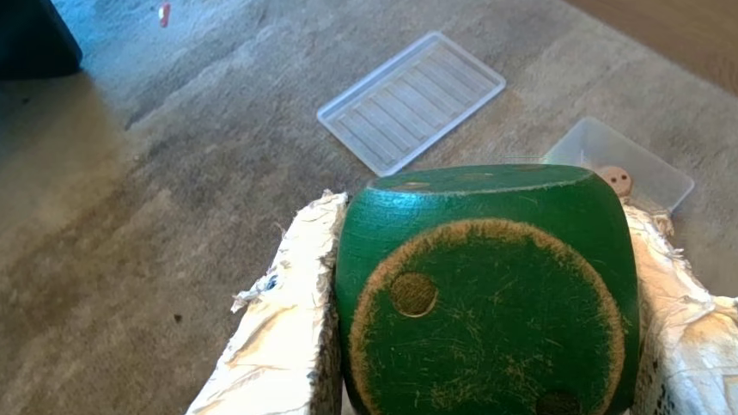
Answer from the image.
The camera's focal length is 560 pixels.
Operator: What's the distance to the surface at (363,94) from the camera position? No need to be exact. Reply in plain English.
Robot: The surface at (363,94) has a depth from the camera of 38 inches.
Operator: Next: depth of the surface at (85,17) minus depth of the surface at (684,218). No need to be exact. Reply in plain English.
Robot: Taking the surface at (684,218) as the reference, the surface at (85,17) is farther away by 18 inches.
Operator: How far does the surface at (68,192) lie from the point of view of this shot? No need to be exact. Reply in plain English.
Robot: The distance from the camera to the surface at (68,192) is 38 inches.
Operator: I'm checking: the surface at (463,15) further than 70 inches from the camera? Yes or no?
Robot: no
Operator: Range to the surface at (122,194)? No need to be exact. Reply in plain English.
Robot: The surface at (122,194) has a depth from the camera of 37 inches.
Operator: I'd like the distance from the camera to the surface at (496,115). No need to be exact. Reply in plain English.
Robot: From where the picture was taken, the surface at (496,115) is about 35 inches away.
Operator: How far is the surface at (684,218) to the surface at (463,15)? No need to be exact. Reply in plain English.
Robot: From the surface at (684,218) to the surface at (463,15) it is 21 inches.
